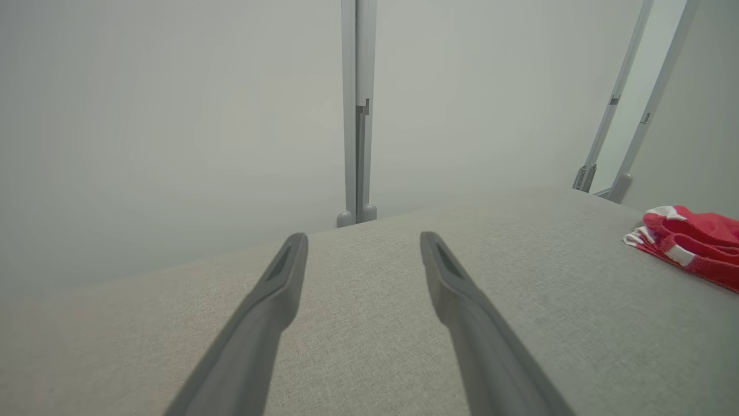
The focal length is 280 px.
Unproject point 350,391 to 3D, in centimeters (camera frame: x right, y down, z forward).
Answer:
(-1.4, 12.0, 19.8)

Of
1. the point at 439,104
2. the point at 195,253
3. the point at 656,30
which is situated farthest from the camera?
the point at 656,30

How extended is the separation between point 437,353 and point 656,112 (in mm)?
1200

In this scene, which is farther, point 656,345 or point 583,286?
point 583,286

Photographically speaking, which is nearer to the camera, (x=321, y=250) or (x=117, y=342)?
(x=117, y=342)

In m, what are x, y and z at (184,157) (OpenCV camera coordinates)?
(-0.342, -0.119, 0.515)

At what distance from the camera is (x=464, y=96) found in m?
0.733

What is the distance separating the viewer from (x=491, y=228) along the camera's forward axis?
408 millimetres

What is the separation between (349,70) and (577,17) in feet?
2.323

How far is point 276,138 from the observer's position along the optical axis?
0.575 meters

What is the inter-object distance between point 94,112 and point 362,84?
1.565 feet

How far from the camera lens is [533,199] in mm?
513

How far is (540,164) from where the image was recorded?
1003 mm

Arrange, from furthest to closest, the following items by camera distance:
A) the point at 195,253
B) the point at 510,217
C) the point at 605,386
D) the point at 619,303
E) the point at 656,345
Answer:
1. the point at 195,253
2. the point at 510,217
3. the point at 619,303
4. the point at 656,345
5. the point at 605,386

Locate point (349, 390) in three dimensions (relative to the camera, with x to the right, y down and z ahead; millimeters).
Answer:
(-15, 119, 198)

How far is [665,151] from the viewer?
879 millimetres

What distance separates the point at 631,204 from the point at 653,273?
3.059 ft

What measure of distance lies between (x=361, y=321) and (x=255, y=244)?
480 mm

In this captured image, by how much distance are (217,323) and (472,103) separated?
30.28 inches

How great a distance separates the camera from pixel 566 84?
0.871 meters

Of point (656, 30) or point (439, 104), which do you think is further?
point (656, 30)

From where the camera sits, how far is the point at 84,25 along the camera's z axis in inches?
14.87

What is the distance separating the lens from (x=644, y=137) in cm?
92.6
